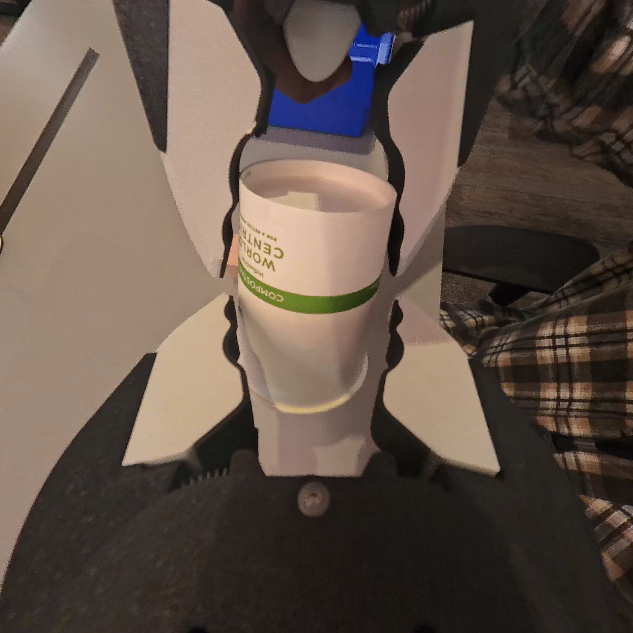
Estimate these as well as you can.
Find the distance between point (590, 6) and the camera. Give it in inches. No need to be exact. around 6 inches
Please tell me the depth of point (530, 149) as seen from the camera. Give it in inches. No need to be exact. around 50 inches
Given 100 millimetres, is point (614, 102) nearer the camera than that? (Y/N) N
